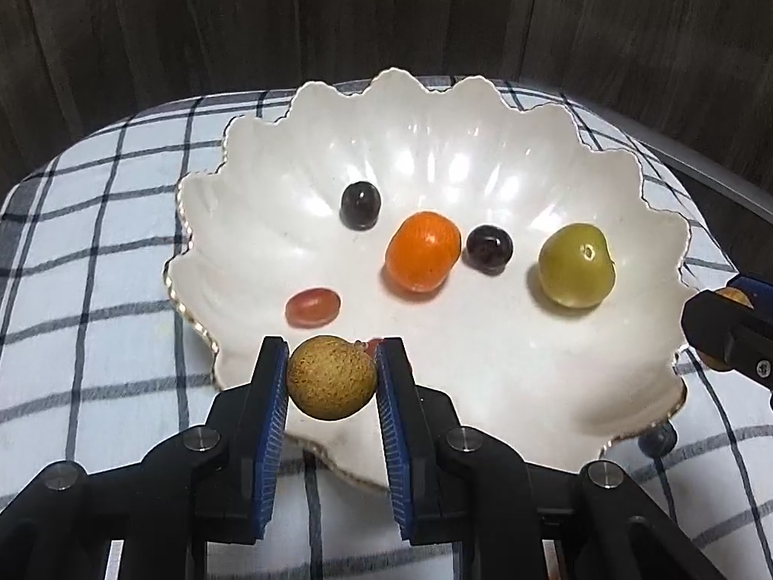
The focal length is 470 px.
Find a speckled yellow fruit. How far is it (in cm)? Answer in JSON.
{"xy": [330, 373], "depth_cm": 10.1}
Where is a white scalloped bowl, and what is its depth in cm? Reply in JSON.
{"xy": [559, 386], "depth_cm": 21.5}
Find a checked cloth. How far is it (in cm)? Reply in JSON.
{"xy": [76, 359], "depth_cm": 23.2}
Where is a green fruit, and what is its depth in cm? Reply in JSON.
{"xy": [575, 273], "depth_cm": 22.8}
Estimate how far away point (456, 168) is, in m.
0.32
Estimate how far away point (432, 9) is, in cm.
60.0
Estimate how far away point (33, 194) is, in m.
0.33
